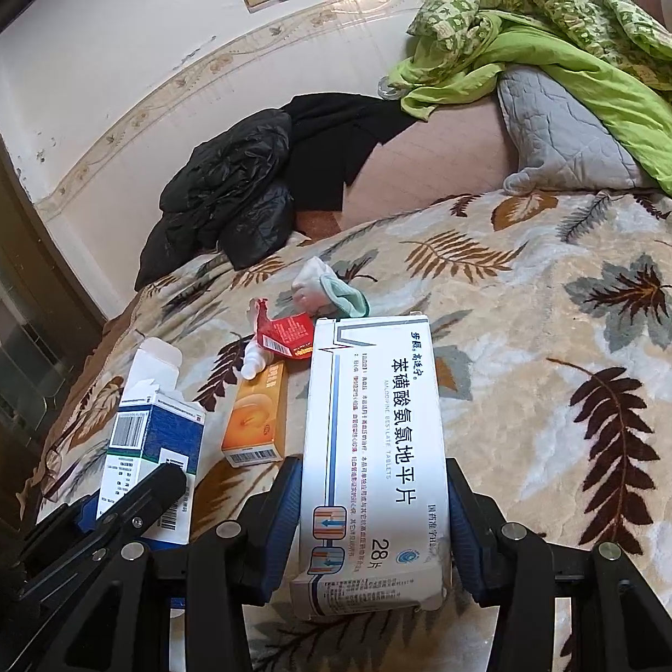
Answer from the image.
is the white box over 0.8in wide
Yes.
